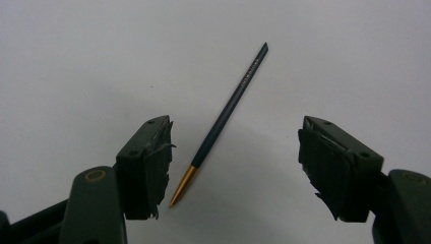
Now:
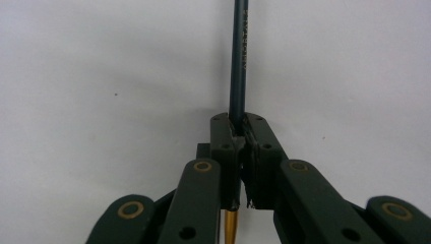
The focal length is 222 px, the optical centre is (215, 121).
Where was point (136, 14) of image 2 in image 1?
[177, 41]
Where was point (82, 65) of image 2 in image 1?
[135, 66]
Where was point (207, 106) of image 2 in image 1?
[211, 103]
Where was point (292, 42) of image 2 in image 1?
[269, 70]
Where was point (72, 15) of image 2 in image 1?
[138, 37]
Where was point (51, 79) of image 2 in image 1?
[112, 72]
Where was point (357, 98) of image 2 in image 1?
[310, 111]
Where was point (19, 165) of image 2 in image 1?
[68, 129]
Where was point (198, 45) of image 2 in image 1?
[211, 64]
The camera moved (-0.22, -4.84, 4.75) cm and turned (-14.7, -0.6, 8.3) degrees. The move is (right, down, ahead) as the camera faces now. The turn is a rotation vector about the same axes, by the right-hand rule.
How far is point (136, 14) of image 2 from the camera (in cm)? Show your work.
Match in image 1: (177, 41)
Lens distortion: small
Without the rotation = (177, 41) rotated by (14.7, 0.6, -8.3) degrees = (157, -24)
Shift in y = -24 - 14 = -38 px
Pixels from centre = -24 - 121 = -145 px
Depth = (focal length * move down - pixels from centre * move ahead) / shift = (222 * (-4.84) - (-145) * 4.75) / (-38) = (-1074.48 - (-688.75)) / (-38) = -385.73 / (-38) = 10.2 cm
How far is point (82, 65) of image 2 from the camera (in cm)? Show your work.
Match in image 1: (135, 66)
Lens distortion: small
Without the rotation = (135, 66) rotated by (14.7, 0.6, -8.3) degrees = (118, 14)
Shift in y = 14 - 65 = -51 px
Pixels from centre = 14 - 121 = -107 px
Depth = (focal length * move down - pixels from centre * move ahead) / shift = (222 * (-4.84) - (-107) * 4.75) / (-51) = (-1074.48 - (-508.25)) / (-51) = -566.23 / (-51) = 11.1 cm
